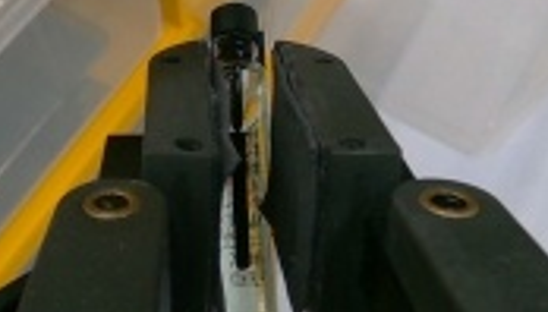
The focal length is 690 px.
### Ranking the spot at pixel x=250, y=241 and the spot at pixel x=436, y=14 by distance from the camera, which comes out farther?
The spot at pixel x=436, y=14.

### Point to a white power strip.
Not in view.

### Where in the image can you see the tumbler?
Not found.

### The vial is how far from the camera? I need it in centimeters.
9.1 centimeters.

